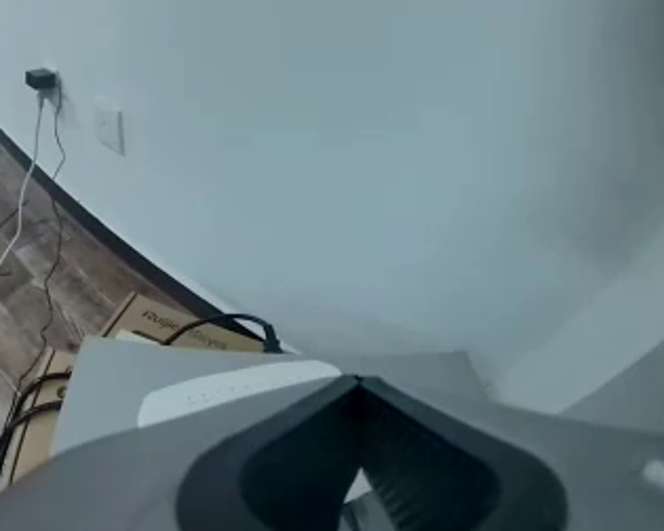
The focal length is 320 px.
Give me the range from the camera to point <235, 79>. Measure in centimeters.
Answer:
37.2cm
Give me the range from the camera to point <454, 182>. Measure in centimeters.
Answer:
34.0cm
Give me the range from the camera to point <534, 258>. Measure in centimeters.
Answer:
35.0cm
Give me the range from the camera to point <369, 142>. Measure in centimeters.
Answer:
35.3cm
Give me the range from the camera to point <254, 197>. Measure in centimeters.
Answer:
47.3cm
